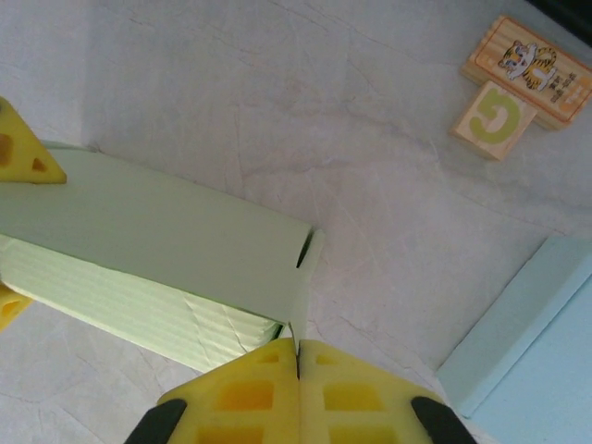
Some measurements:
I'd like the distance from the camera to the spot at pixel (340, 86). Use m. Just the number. 0.205
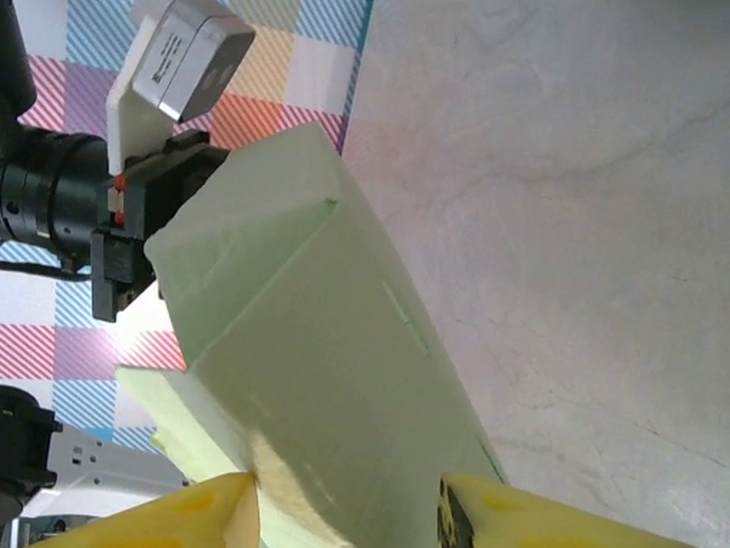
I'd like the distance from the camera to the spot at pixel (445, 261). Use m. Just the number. 0.492
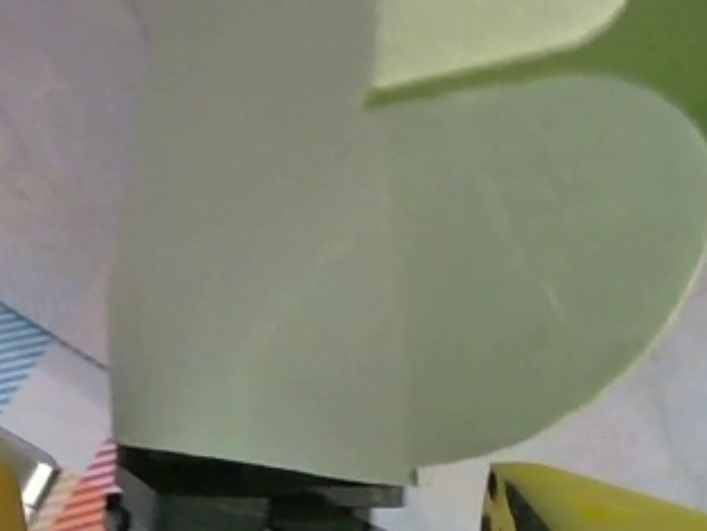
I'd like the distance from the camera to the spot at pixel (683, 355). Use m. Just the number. 0.361
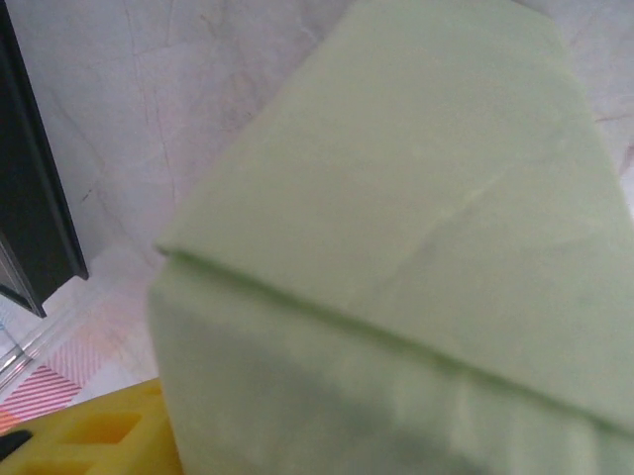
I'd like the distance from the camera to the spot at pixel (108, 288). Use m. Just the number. 0.309
